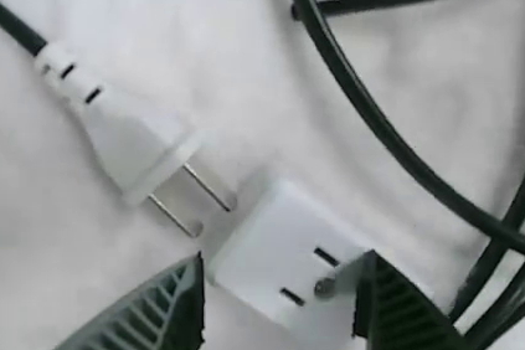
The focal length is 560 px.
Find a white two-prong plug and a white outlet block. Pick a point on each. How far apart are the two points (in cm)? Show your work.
White two-prong plug: pixel (143, 143), depth ≈ 12.5 cm
White outlet block: pixel (267, 251), depth ≈ 12.8 cm
Difference in the image plane ≈ 3.7 cm
Depth difference = 12.8 - 12.5 = 0.3 cm
Straight-line distance = sqrt(difference in the image plane^2 + depth difference^2) = sqrt(3.7^2 + 0.3^2) = 3.7 cm
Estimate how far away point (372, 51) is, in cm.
12.4
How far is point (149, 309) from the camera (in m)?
0.11
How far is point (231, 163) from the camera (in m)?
0.13
